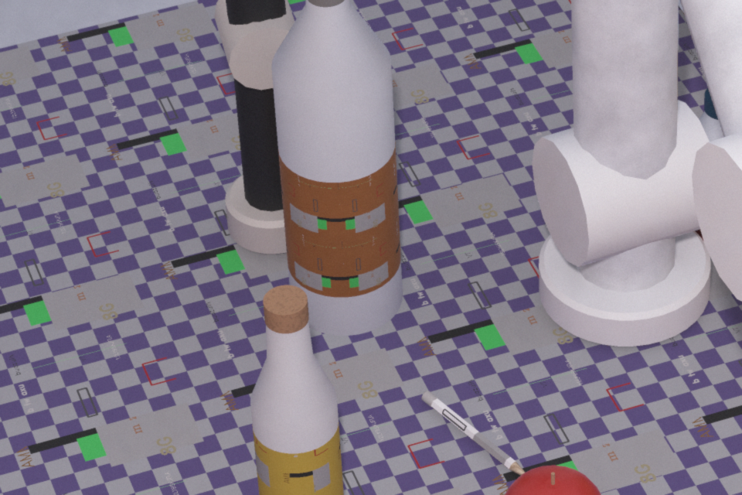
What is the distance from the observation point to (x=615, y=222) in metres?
2.25

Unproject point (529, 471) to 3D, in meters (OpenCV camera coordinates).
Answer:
(0.112, 0.158, 2.140)

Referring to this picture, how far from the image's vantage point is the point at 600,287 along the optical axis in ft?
7.62

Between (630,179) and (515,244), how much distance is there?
196mm

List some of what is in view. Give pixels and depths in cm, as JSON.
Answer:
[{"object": "pencil", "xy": [471, 432], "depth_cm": 224.8}]

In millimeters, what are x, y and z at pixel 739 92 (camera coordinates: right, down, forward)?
(221, -93, 1814)

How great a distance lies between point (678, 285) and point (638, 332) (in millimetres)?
49

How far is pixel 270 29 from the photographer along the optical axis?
2.28 meters

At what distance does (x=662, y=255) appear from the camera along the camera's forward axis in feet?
7.57

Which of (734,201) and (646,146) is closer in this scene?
(734,201)

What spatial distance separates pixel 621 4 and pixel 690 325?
305mm

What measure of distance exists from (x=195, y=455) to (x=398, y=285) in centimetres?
21.9

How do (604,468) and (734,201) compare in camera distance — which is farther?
(604,468)

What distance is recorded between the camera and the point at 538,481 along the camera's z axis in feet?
6.96

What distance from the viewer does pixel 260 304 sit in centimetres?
237.6

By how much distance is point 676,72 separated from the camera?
2.21 meters

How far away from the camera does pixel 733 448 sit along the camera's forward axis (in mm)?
2234

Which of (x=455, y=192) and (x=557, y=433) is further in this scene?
(x=455, y=192)
